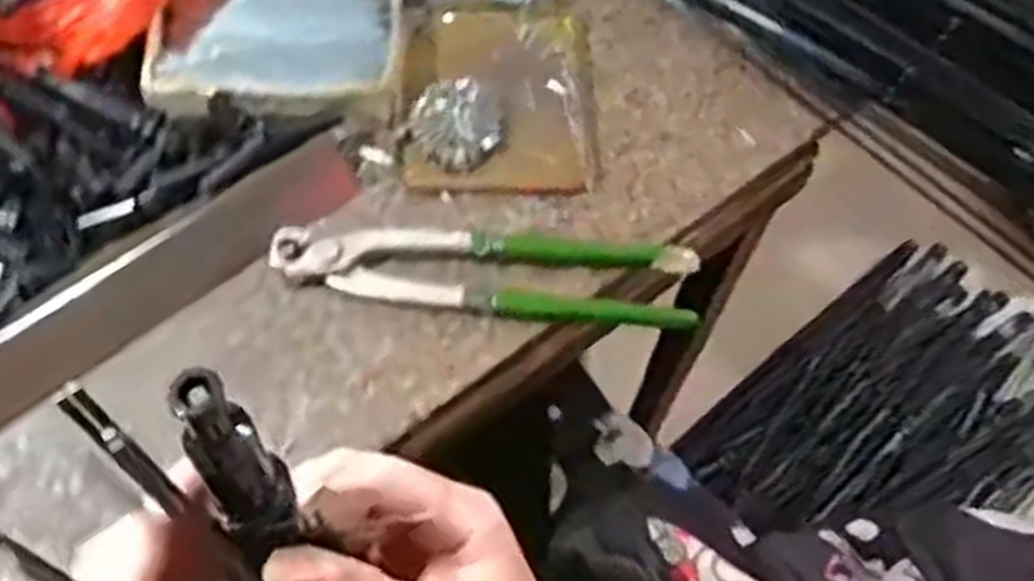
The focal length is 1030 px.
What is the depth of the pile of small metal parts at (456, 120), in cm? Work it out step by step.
Edges: (456, 78), (456, 176)
True size across the line of sight ≈ 5.1 cm
Size in pixels = 176 − 78 = 98 px
Depth = focal length × true size ÷ size in pixels = 1030 × 5.1 ÷ 98 = 53.6 cm
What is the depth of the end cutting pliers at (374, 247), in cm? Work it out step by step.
Edges: (270, 244), (690, 274)
True size across the line of sight ≈ 19.9 cm
Size in pixels = √((690 − 270)² + (274 − 244)²) = 421 px
Depth = focal length × true size ÷ size in pixels = 1030 × 19.9 ÷ 421 = 48.7 cm
